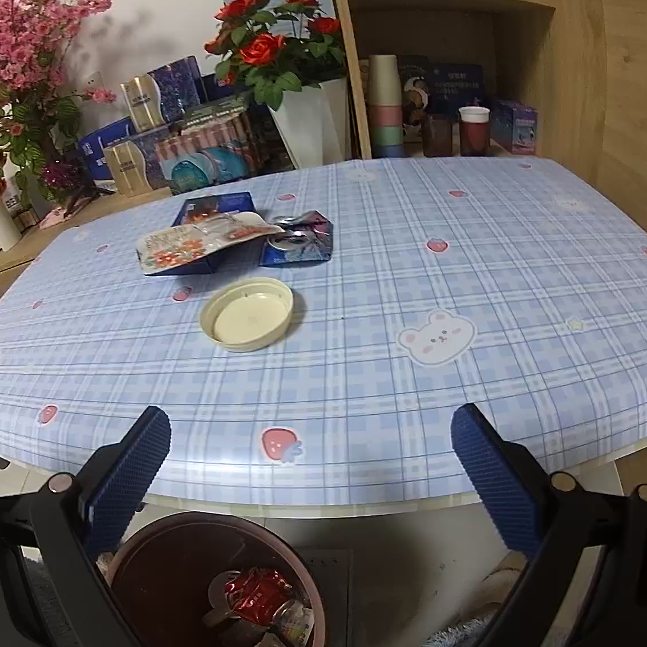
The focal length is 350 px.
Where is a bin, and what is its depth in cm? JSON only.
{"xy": [221, 597], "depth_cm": 40.1}
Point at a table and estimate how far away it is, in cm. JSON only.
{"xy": [369, 460], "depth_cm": 21.1}
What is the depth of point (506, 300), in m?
0.291
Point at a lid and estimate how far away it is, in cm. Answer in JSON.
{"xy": [253, 315], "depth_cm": 33.5}
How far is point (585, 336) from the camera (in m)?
0.240
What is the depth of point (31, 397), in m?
0.297
